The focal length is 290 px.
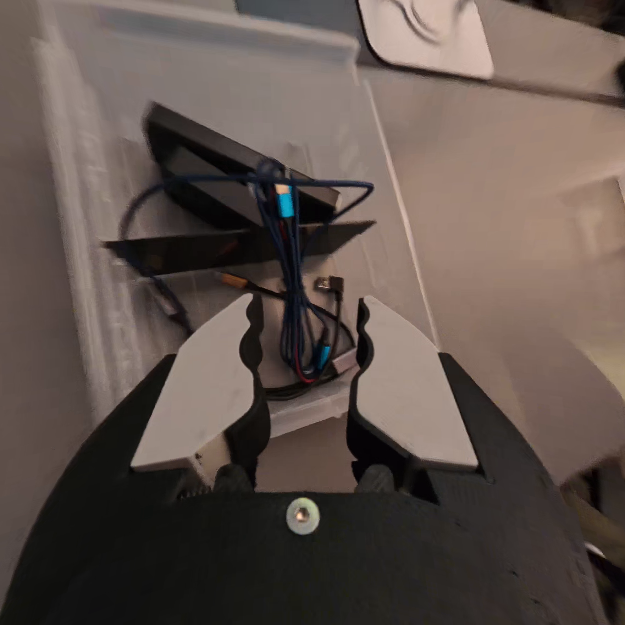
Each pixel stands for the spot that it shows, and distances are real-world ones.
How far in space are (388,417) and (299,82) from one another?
0.295 m

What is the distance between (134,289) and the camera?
242 mm

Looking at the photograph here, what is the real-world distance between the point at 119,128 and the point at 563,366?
598 millimetres

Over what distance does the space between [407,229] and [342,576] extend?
21.8cm

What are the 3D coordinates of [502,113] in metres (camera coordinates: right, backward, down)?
(0.293, -0.450, -0.309)

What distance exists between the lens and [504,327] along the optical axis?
37.8 centimetres

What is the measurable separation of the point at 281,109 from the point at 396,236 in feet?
0.580

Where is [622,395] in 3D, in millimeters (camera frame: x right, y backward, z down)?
(470, -436, 126)

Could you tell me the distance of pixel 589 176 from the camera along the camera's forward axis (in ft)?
1.642

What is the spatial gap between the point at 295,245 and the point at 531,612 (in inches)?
7.66

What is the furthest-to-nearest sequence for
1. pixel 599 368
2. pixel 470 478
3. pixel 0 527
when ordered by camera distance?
1. pixel 599 368
2. pixel 0 527
3. pixel 470 478

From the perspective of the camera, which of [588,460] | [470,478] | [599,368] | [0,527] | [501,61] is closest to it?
[470,478]

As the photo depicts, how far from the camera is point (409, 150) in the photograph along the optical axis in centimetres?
37.4

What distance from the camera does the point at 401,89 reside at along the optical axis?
1.271ft

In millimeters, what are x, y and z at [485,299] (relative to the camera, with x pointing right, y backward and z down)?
(225, -375, -17)

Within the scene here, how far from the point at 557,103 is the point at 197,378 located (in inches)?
28.79

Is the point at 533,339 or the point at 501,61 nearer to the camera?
the point at 533,339

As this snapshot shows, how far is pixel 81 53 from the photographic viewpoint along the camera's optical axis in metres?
0.192

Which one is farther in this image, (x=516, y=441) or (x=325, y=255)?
(x=325, y=255)

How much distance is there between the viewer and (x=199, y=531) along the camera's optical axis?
0.155 ft

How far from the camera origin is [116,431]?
68 mm

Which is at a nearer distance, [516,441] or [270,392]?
[516,441]

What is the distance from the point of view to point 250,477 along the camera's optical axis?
0.241 metres
